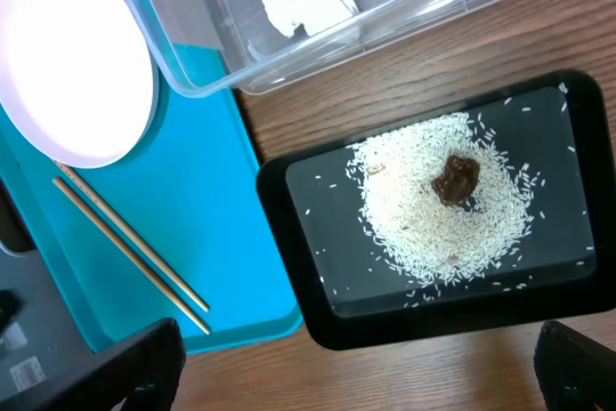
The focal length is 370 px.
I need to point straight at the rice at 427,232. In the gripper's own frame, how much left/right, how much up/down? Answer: The gripper should go 61 mm right and 91 mm down.
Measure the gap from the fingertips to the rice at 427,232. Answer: Around 247 mm, I'd say.
